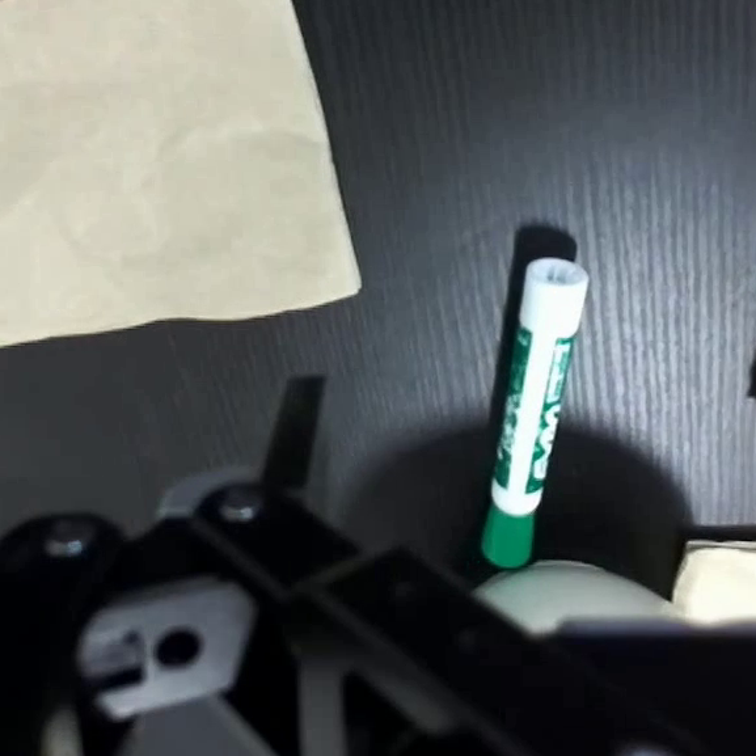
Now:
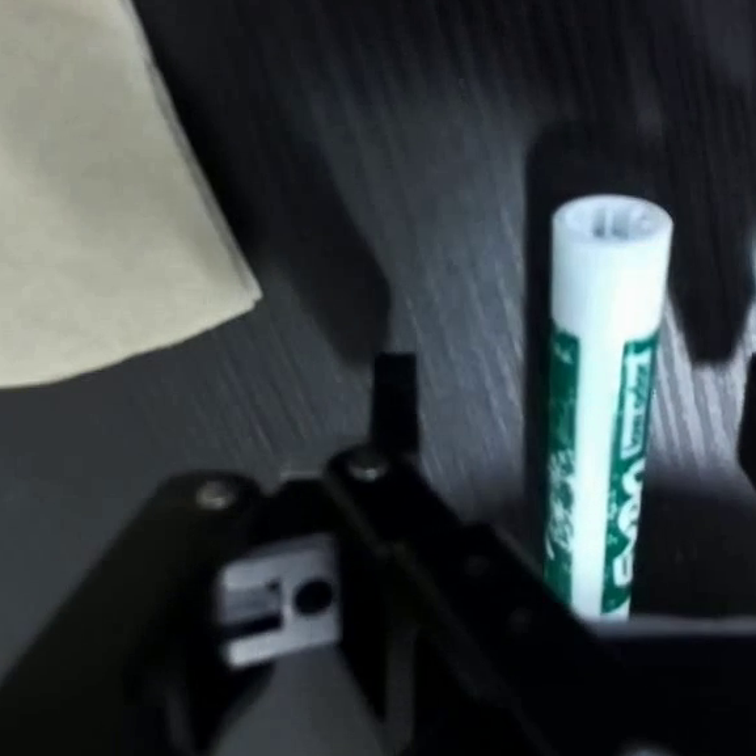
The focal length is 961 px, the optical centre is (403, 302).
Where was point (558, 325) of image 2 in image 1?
[522, 324]
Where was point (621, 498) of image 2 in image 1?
[544, 425]
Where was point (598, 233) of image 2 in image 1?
[549, 278]
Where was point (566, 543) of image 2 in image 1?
[510, 448]
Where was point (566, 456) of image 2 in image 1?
[516, 397]
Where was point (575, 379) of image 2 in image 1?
[527, 355]
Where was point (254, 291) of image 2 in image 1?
[358, 284]
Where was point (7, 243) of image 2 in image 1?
[231, 241]
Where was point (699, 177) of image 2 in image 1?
[606, 256]
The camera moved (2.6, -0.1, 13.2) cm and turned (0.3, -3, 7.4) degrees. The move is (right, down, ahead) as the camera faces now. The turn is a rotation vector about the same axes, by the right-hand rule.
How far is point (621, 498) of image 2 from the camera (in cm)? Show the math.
Same point in image 1: (544, 425)
Lens distortion: small
With the camera's turn undone = (544, 425) rotated by (-0.3, 3, -7.4) degrees = (611, 409)
Shift in y = 409 - 498 = -89 px
Pixels from centre = 409 - 302 = 107 px
Depth = (focal length · move down - pixels from centre · move ahead) / shift = (961 · (-0.1) - 107 · 13.2) / (-89) = (-96.1 - 1412.4) / (-89) = -1508.5 / (-89) = 16.9 cm
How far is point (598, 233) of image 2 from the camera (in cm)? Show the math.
Same point in image 1: (549, 278)
Lens distortion: small
With the camera's turn undone = (549, 278) rotated by (-0.3, 3, -7.4) degrees = (597, 261)
Shift in y = 261 - 233 = 28 px
Pixels from centre = 261 - 302 = -41 px
Depth = (focal length · move down - pixels from centre · move ahead) / shift = (961 · (-0.1) - (-41) · 13.2) / 28 = (-96.1 - (-541.2)) / 28 = 445.1 / 28 = 15.9 cm
